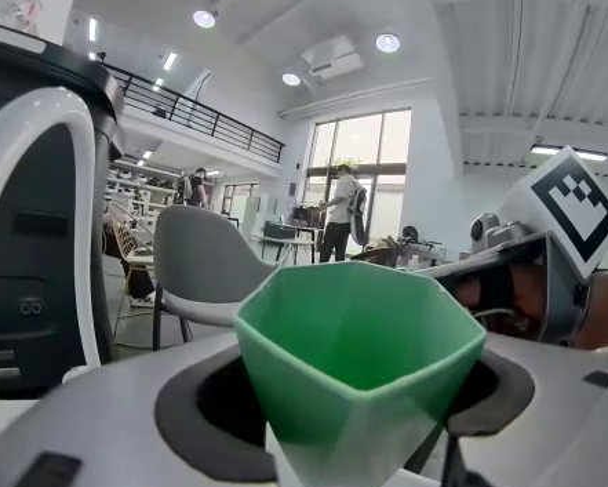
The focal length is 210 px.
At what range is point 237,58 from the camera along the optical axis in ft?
14.630

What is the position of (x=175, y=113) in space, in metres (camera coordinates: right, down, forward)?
(-3.218, -2.981, 4.247)

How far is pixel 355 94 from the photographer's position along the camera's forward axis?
4.429 meters

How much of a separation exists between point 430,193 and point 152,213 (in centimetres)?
652.6

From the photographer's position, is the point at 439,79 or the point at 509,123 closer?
the point at 439,79

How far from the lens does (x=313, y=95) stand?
5392 millimetres

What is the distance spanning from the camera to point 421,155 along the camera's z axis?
12.595 feet

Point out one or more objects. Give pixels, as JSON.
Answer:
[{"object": "cup", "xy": [356, 342]}]

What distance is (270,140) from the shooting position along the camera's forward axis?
20.232 feet

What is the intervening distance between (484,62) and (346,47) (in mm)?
3742

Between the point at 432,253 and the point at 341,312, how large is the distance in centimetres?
422.8

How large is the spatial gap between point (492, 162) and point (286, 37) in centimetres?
539.2

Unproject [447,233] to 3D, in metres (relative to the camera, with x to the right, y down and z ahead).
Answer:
(2.852, -0.149, 3.559)

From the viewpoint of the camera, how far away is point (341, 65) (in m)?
4.067

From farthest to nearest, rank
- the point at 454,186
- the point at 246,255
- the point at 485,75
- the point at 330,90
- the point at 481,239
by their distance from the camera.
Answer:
the point at 330,90
the point at 454,186
the point at 485,75
the point at 246,255
the point at 481,239

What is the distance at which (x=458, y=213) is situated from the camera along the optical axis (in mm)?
3407

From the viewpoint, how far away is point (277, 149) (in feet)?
21.329

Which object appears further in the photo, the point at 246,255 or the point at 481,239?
the point at 246,255
